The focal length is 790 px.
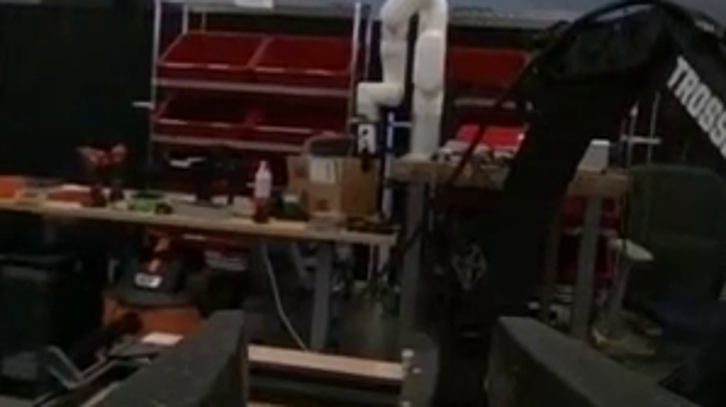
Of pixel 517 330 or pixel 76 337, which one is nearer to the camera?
pixel 517 330

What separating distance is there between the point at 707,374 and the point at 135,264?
3.00 meters

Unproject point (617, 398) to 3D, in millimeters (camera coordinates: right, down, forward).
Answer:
(25, 19, 80)

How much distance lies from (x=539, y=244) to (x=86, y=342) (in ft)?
9.19

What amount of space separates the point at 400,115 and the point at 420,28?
332 millimetres

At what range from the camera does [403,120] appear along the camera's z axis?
9.918 feet

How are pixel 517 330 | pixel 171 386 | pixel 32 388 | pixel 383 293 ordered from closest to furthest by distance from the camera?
1. pixel 171 386
2. pixel 517 330
3. pixel 32 388
4. pixel 383 293

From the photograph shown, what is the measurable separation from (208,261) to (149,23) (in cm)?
156.2

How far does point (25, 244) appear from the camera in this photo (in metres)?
3.32

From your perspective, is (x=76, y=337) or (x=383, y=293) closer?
(x=76, y=337)

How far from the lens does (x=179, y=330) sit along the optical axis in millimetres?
3059

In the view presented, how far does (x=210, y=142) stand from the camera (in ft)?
11.89

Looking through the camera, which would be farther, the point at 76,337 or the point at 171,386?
the point at 76,337

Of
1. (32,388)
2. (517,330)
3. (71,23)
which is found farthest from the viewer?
(71,23)

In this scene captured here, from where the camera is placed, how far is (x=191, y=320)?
3072 millimetres

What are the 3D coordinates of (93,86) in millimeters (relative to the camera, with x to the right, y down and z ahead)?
(-1457, -629, 4172)

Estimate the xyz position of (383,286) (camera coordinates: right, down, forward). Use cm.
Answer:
(8.3, 36.6, 348.5)

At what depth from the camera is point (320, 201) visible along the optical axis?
3077mm

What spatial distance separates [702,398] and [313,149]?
107.37 inches

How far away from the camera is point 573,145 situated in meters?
0.62

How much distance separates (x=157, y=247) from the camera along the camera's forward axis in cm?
322.7

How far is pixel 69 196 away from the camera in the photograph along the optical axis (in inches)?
130.91

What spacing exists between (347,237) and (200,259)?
83.0 cm
